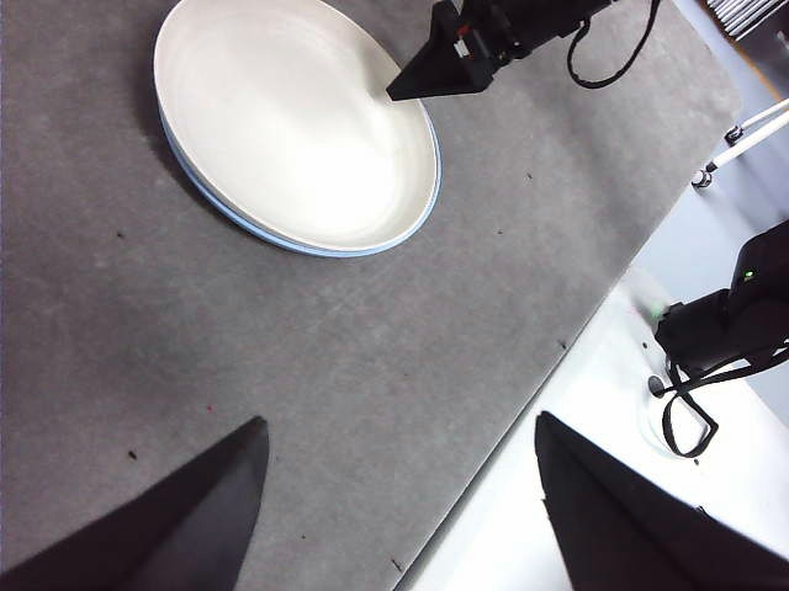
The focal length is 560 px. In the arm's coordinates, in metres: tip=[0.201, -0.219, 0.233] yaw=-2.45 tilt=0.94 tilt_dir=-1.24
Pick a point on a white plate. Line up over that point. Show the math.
White plate: at (286, 129)
Where the gripper would land: (231, 529)
Error right in the image ~ -0.002 m
Error up in the image ~ 0.260 m
Image right, in the arm's axes = (cos(yaw), sin(yaw)) = (cos(-2.45), sin(-2.45)) = (-0.770, -0.638)
Image up, in the arm's axes = (-sin(yaw), cos(yaw)) = (0.638, -0.770)
Move = error right * image right + error up * image up = -0.002 * (-0.770, -0.638) + 0.260 * (0.638, -0.770) = (0.167, -0.199) m
New position = tip + move = (0.201, -0.219) + (0.167, -0.199) = (0.368, -0.418) m
Distance to move = sqrt(0.167**2 + (-0.199)**2) = 0.260 m
Already lined up (within 0.02 m)? 0.260 >= 0.02, so no
